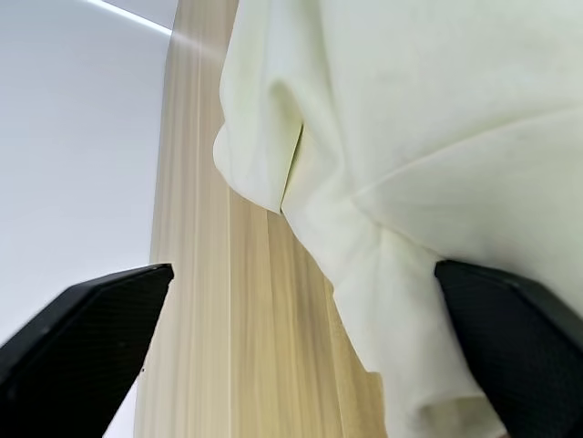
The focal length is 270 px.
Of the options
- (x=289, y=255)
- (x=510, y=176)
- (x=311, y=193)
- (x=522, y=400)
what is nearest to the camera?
(x=522, y=400)

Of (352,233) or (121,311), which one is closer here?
(121,311)

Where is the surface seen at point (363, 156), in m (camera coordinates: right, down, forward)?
(0.025, -0.028, 0.099)

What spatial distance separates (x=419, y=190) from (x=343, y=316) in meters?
0.053

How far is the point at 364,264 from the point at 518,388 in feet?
0.169

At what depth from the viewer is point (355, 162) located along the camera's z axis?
102 millimetres

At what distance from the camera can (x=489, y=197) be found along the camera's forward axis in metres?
0.089

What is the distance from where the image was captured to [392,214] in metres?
0.095

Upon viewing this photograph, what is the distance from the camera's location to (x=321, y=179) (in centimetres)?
11.9

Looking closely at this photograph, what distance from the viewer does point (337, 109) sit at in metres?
0.110

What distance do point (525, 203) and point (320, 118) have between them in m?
0.079

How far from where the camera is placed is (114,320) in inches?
2.65

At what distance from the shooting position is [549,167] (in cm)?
7.6

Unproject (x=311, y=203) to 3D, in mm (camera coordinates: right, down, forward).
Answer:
(7, -14, 121)

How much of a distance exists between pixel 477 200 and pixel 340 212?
0.046m

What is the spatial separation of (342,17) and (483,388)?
13.6 cm

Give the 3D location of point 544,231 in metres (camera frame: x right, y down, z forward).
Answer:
(0.073, -0.001, 0.081)

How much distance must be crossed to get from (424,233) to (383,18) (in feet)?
0.279

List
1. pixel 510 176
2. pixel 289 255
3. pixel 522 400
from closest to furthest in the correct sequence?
pixel 522 400, pixel 510 176, pixel 289 255

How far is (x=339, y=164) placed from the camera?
110mm

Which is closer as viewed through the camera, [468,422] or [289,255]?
[468,422]

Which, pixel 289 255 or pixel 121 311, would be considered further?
pixel 289 255

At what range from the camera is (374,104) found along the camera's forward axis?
10.0 cm
